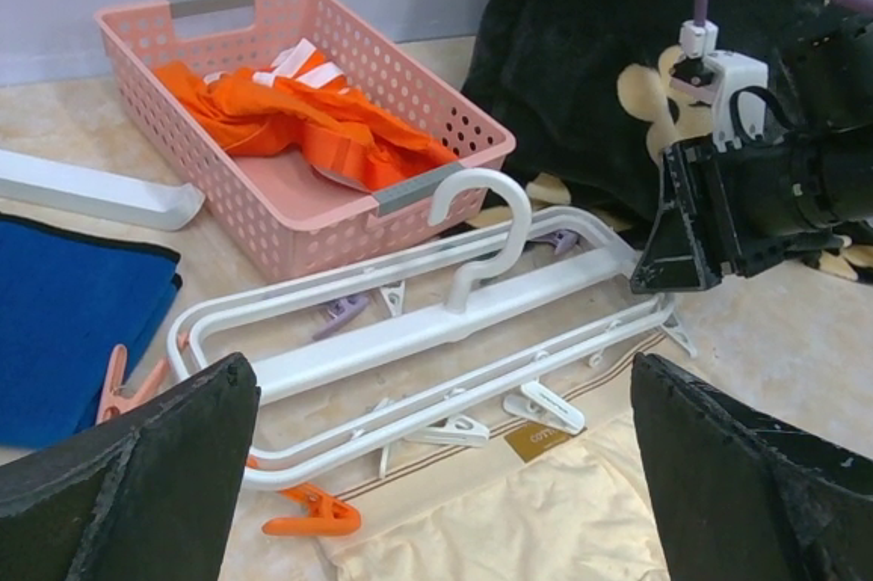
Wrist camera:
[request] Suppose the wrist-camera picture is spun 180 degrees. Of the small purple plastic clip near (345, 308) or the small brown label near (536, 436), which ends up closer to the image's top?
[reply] the small brown label
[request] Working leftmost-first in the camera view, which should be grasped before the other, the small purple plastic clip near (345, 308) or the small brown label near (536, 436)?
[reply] the small purple plastic clip
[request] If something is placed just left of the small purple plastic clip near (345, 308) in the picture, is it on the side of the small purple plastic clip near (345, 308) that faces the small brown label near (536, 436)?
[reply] no
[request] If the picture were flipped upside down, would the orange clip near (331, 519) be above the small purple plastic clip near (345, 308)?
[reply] yes
